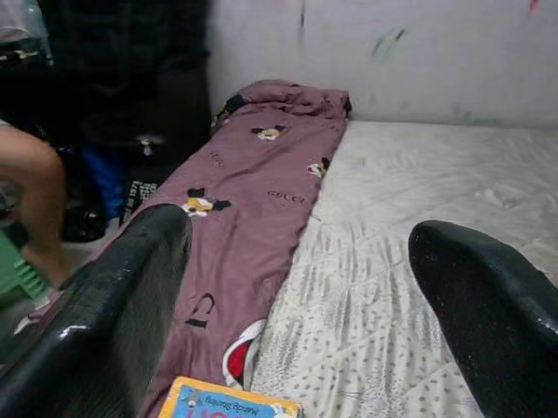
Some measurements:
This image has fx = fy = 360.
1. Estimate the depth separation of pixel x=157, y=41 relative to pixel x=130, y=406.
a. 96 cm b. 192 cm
a
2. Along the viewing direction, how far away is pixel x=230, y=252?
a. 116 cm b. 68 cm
b
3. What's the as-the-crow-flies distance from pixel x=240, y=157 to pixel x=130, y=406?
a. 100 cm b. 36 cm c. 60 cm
a
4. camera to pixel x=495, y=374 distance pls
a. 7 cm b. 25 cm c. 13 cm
a
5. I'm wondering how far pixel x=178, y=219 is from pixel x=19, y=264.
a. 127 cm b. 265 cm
a
